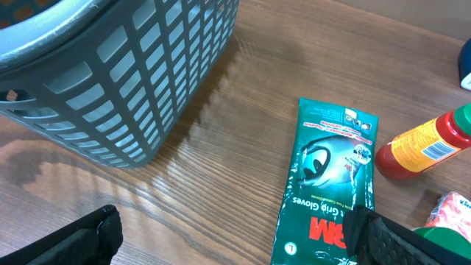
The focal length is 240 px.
Tell me where the teal packet is, measured from the fingertips: x, y, z in centimetres, camera axes x right, y down, z forward. Answer: (14.0, 4.1, 26.0)
